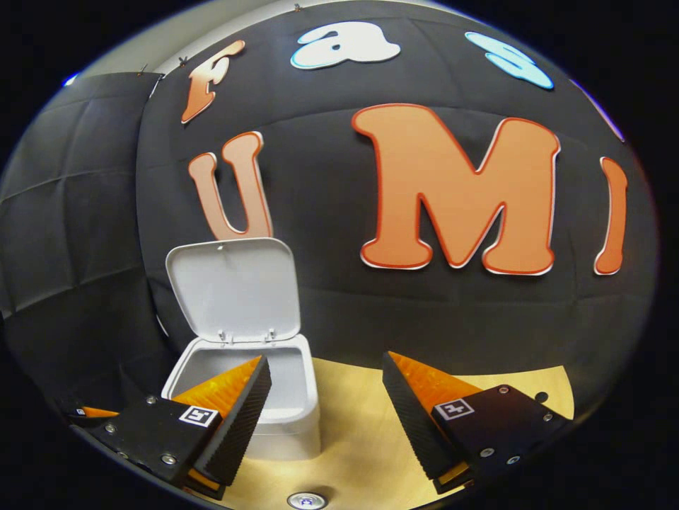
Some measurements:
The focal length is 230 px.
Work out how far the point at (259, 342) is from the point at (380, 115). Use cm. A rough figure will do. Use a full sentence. The 3D distance between the point at (259, 342) and the point at (380, 115) comes to 49 cm.
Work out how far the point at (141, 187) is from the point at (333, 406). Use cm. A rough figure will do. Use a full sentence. The 3D distance between the point at (141, 187) and the point at (333, 406) comes to 90 cm.
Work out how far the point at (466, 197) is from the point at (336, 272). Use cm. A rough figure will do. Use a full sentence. The 3D distance between the point at (466, 197) and the point at (336, 272) comes to 30 cm.
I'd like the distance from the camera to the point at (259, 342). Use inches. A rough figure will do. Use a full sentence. From where the picture was taken, the point at (259, 342) is about 14 in away.
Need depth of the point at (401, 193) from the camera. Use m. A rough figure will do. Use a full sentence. The distance between the lens and the point at (401, 193) is 0.37 m.
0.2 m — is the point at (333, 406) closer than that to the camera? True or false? False.
